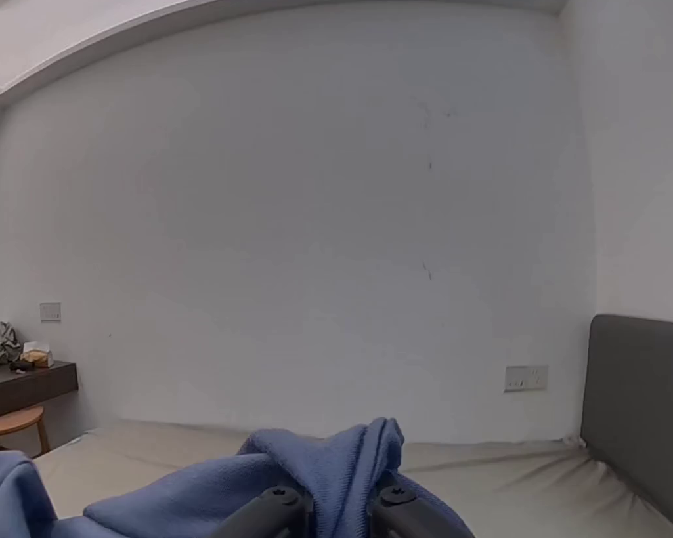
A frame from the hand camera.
Q: nearer the camera? the point at 647,355 or the point at 618,526
A) the point at 647,355 B) the point at 618,526
A: B
Q: Which has more distance from the camera: the point at 82,293 or the point at 650,149?
A) the point at 650,149 B) the point at 82,293
A: B
Q: By what amount is the point at 492,119 deeper than the point at 618,130?
A) 0.142 metres B) 0.291 metres C) 0.417 metres D) 0.203 metres
A: B
